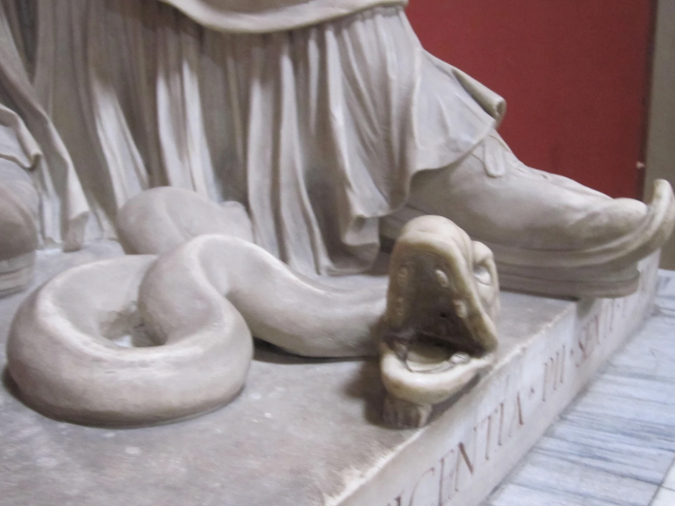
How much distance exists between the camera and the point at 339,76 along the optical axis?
1.34 m

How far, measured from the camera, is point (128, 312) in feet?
3.51

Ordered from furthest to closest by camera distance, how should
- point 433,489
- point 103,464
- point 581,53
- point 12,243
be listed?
1. point 581,53
2. point 12,243
3. point 433,489
4. point 103,464

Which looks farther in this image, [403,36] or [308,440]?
[403,36]

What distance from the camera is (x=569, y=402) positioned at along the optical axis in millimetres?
1417

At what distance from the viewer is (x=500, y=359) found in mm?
1113

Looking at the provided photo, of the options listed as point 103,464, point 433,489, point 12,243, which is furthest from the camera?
point 12,243

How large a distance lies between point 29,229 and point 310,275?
0.47 m

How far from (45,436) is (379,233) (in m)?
0.74

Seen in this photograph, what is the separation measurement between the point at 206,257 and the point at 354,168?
0.36m

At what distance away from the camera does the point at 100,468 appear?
0.82 meters

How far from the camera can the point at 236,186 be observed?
1461 mm

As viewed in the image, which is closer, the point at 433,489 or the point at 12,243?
the point at 433,489

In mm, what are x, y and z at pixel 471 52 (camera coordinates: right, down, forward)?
(414, -619, 2446)

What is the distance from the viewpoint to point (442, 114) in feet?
4.35

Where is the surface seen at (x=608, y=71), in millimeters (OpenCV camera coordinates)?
(817, -547, 2392)

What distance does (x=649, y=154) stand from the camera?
7.93 feet

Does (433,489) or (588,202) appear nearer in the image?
(433,489)

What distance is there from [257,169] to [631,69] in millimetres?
1485

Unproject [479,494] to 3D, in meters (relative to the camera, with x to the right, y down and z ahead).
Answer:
(0.20, 0.34, 1.11)

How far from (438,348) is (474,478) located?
21cm

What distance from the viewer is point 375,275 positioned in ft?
4.66

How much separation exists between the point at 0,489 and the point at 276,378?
37 cm
